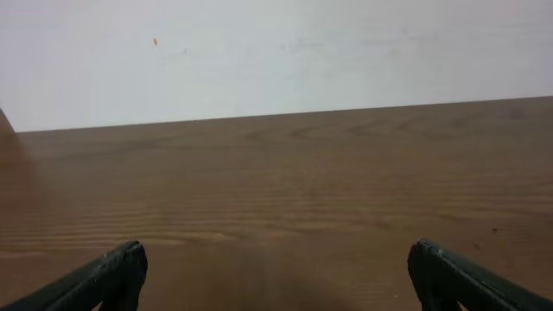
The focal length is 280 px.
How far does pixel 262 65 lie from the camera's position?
55.9 centimetres

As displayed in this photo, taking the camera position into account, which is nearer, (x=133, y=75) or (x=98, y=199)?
(x=98, y=199)

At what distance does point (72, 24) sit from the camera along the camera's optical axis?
0.508m

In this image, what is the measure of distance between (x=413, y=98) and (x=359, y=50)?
0.164m

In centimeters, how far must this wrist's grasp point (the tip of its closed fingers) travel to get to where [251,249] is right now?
22.4

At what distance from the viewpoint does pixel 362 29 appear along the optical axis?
536 mm

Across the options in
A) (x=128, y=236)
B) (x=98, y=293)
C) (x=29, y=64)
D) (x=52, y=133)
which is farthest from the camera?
(x=52, y=133)

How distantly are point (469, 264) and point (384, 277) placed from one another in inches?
8.78

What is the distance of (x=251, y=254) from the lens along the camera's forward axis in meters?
0.301

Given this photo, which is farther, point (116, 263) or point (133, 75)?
point (133, 75)

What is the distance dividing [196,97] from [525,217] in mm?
563

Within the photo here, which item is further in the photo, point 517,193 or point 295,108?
point 295,108

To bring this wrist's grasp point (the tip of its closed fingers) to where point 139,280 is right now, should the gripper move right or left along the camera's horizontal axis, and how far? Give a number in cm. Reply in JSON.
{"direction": "left", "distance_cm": 4.5}

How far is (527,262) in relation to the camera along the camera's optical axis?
27.7cm

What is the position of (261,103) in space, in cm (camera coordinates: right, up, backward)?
(-3.5, 11.2, -59.7)

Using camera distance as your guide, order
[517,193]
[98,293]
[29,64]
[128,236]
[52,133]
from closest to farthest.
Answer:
[98,293], [128,236], [517,193], [29,64], [52,133]

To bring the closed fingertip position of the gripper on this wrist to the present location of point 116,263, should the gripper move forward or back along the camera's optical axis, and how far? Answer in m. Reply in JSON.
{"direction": "back", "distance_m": 0.017}

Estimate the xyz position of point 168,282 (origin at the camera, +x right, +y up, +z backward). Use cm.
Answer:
(-10.8, -12.6, -27.7)

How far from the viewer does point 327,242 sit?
31.0 cm

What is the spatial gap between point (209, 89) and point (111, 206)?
29.9cm

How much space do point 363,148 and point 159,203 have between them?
329 millimetres

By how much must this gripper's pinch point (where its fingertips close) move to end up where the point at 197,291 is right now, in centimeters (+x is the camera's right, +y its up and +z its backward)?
(-7.6, -9.6, -17.2)

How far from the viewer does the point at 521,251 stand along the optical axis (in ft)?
0.945

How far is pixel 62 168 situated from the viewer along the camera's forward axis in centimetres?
46.8

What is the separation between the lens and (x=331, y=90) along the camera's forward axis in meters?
0.590

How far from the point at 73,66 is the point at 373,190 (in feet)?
1.960

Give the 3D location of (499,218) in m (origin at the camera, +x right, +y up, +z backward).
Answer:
(0.261, -0.074, -0.327)
